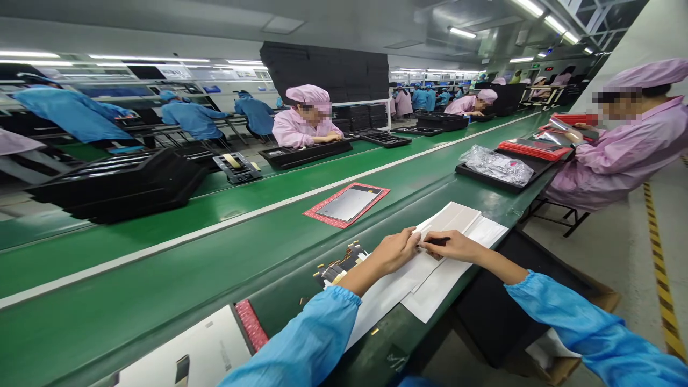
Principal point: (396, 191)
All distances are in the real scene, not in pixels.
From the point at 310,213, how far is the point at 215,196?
555 mm

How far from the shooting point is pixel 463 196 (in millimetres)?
644

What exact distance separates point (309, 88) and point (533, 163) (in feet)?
4.17

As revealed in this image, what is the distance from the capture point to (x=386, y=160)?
3.382 feet

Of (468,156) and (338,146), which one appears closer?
(468,156)

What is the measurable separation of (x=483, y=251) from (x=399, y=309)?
223 millimetres

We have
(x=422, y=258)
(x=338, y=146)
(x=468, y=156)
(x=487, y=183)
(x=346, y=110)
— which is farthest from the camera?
(x=346, y=110)

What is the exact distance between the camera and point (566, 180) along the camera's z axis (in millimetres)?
996

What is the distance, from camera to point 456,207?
1.821 ft

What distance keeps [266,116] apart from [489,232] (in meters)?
4.46

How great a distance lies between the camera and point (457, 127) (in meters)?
1.57

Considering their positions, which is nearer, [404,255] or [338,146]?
[404,255]

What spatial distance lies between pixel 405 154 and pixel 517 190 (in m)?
0.70

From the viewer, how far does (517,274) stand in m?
0.31

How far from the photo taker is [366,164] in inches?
38.29

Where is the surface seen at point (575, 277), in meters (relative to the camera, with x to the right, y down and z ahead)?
(0.560, 0.356, 0.526)

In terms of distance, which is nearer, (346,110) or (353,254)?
(353,254)

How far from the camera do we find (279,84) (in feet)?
5.13

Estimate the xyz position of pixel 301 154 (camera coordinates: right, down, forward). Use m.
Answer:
(-0.558, -0.293, 0.976)

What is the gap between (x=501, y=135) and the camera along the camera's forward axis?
6.067ft

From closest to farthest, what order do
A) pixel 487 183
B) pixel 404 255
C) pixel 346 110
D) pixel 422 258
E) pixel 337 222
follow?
pixel 404 255, pixel 422 258, pixel 337 222, pixel 487 183, pixel 346 110

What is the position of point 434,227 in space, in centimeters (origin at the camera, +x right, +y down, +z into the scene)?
(10.7, 13.2, 48.2)

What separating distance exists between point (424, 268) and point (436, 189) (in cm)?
40.0
